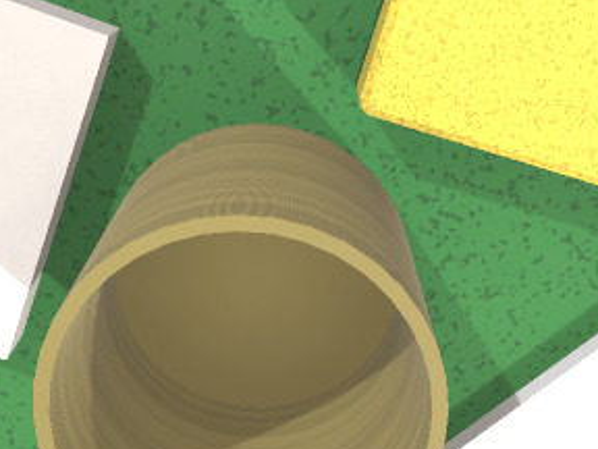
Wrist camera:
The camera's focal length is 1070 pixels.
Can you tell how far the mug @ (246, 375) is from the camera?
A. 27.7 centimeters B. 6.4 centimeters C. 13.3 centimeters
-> A. 27.7 centimeters
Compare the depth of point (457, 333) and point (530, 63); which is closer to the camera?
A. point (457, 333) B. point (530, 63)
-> B. point (530, 63)
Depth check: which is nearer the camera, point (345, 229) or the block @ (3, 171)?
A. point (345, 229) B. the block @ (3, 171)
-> A. point (345, 229)
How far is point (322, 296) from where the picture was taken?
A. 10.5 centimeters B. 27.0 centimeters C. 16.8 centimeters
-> B. 27.0 centimeters
